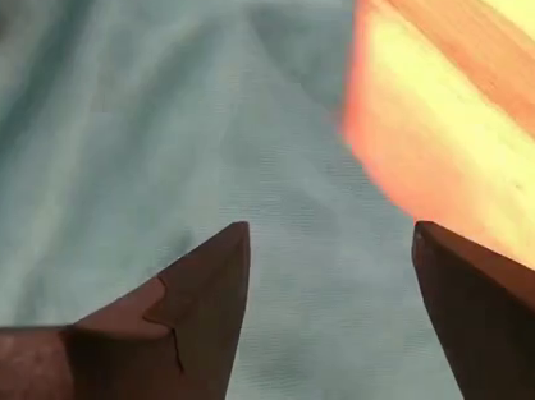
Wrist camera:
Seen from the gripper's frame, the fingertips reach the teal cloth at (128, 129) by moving 4 inches left, 0 inches up and 4 inches forward.
